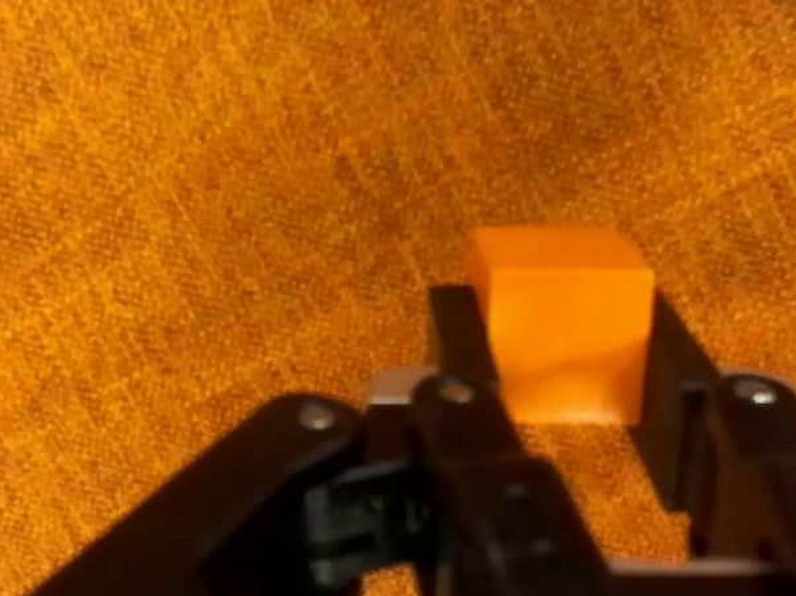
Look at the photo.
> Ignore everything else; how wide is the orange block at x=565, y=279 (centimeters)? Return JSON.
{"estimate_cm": 2.5}
